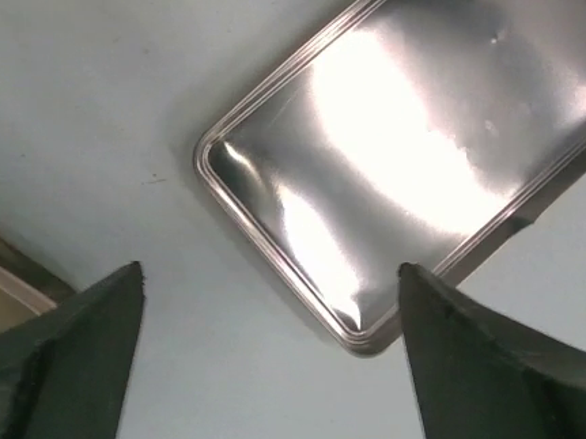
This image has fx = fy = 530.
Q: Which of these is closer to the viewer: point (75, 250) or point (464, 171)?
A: point (75, 250)
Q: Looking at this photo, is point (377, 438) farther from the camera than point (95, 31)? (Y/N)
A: Y
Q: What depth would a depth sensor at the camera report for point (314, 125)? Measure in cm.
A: 21.8
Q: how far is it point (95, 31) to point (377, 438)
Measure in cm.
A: 21.5
